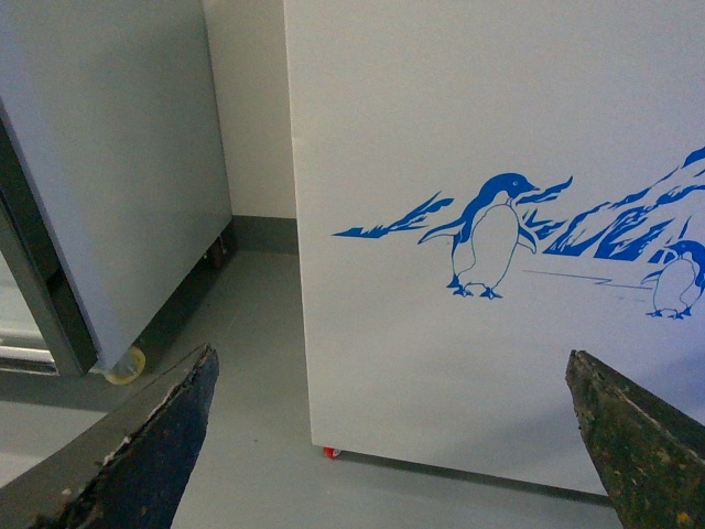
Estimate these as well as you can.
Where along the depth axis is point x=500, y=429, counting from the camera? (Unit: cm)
Looks like 51.6 centimeters.
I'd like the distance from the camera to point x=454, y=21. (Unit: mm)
The depth is 315 millimeters.
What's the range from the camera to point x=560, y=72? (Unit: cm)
I'd say 31.9 centimeters.
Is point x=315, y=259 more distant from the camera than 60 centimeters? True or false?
False.
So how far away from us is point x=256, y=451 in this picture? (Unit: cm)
I'd say 66.3 centimeters.
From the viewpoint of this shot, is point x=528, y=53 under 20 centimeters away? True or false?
False.
